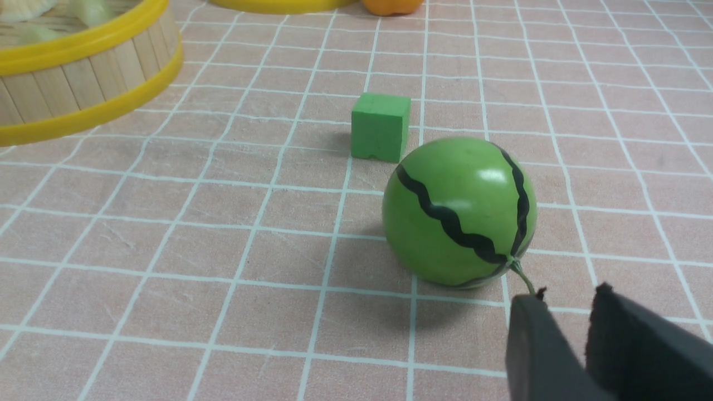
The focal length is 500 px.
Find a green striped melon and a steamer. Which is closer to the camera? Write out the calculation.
Green striped melon: pixel (460, 211), depth ≈ 22.3 cm
Steamer: pixel (72, 77), depth ≈ 35.9 cm
Depths: 22.3 < 35.9
Answer: green striped melon
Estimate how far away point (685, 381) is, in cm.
8.0
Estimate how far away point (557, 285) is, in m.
0.28
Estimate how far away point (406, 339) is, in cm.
24.9
